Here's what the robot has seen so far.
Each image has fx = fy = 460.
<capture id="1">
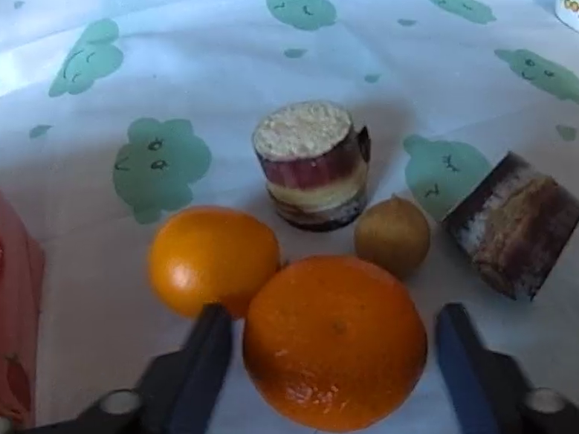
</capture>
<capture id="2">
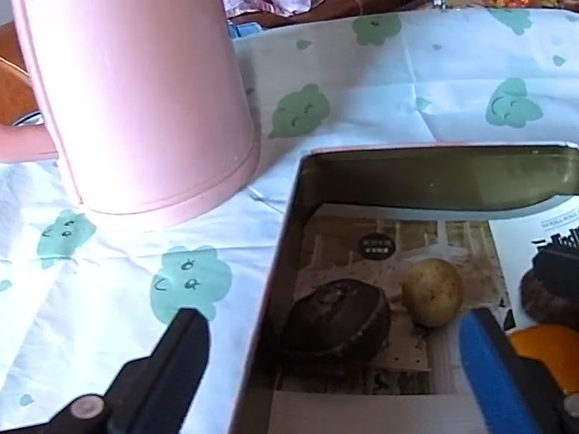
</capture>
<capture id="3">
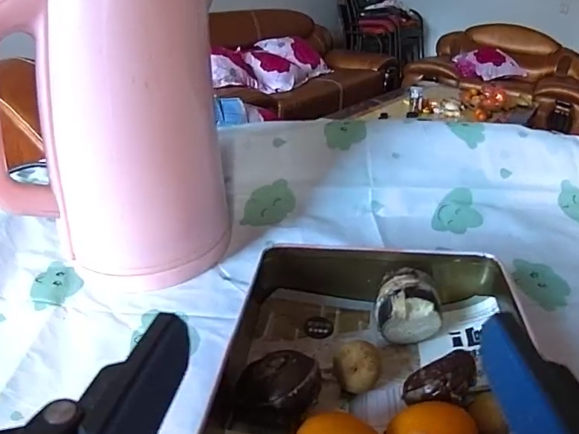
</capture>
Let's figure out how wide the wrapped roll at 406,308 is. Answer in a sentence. The span of the wrapped roll at 406,308 from edge to edge is 39 mm.
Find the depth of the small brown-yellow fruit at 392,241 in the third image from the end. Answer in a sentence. Measured from the camera, the small brown-yellow fruit at 392,241 in the third image from the end is 140 mm away.
